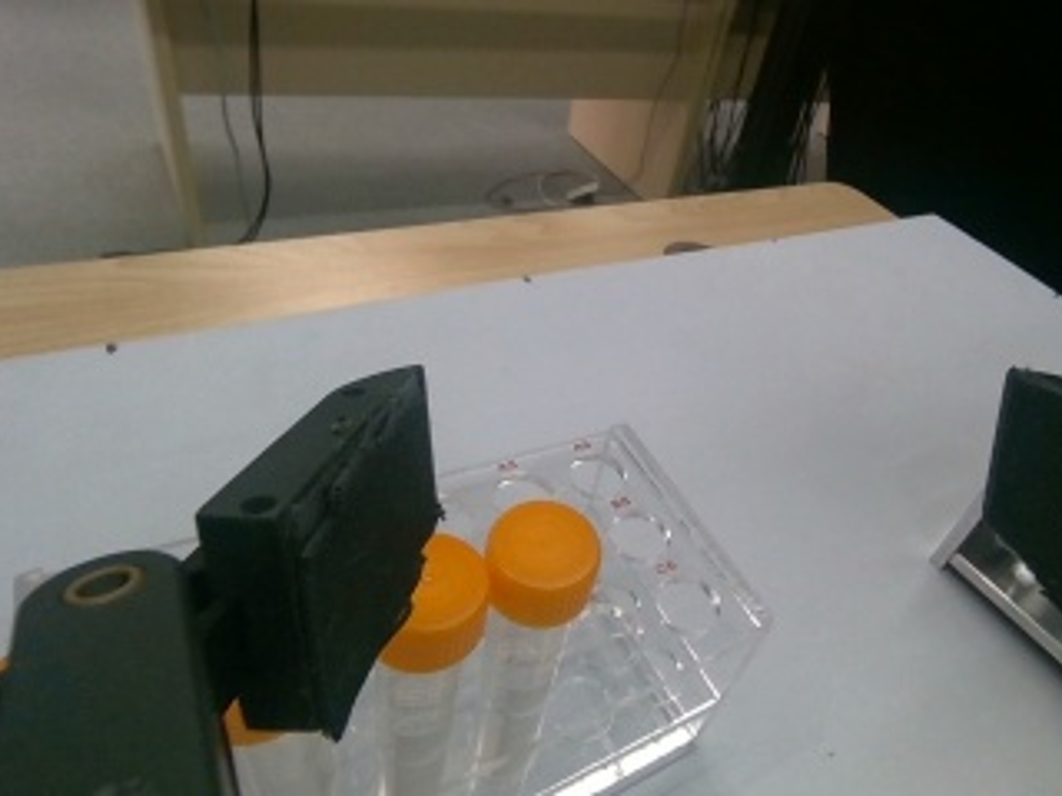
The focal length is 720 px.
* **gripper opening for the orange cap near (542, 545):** 1.9 cm
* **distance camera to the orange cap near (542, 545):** 12.9 cm
